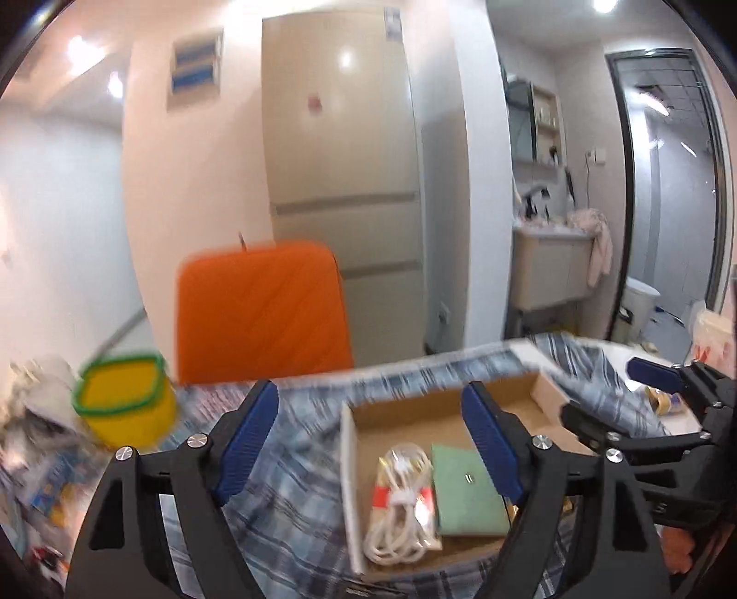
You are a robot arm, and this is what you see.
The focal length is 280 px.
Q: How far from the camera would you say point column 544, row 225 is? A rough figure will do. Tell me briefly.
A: Roughly 136 centimeters from the viewpoint.
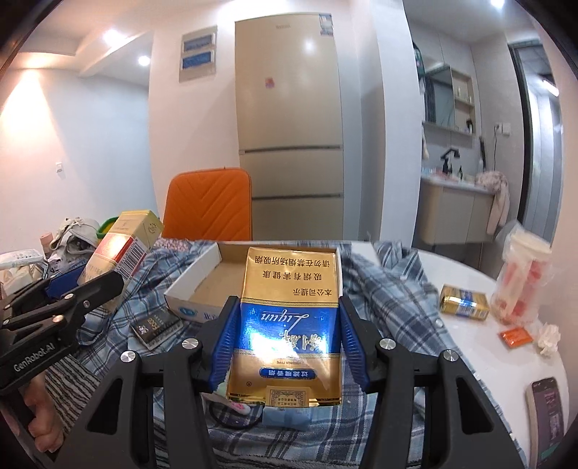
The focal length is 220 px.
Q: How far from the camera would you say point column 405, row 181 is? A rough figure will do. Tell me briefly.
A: Roughly 110 centimeters from the viewpoint.
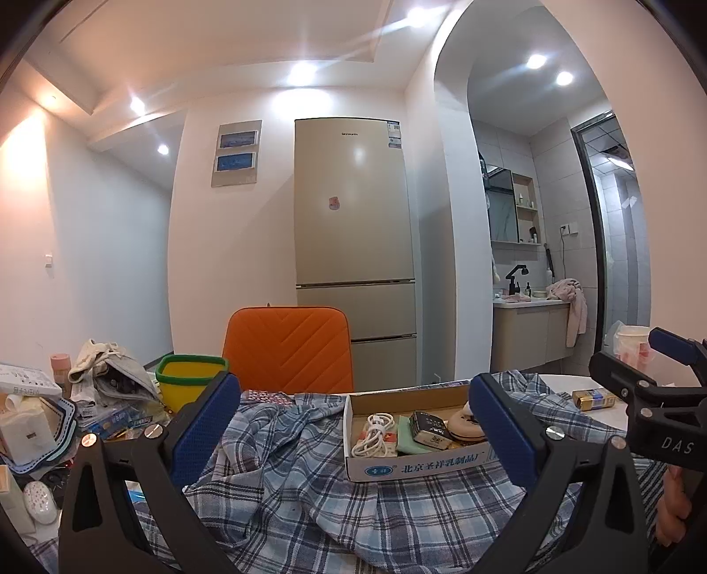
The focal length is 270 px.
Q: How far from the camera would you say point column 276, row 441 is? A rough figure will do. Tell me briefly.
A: Roughly 32 centimeters from the viewpoint.
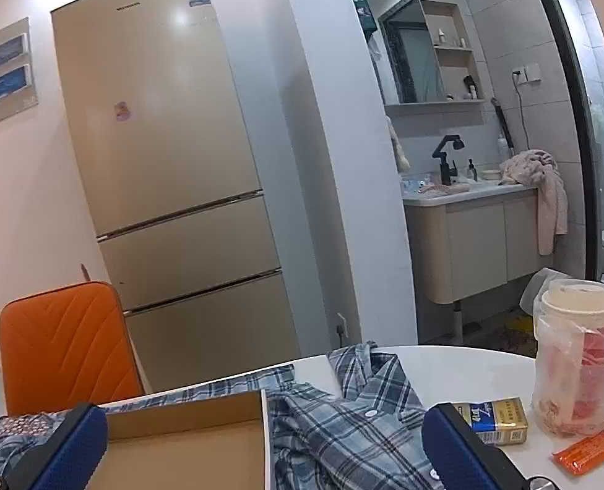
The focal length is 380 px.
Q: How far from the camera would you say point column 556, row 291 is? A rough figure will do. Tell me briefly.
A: Roughly 29 centimeters from the viewpoint.
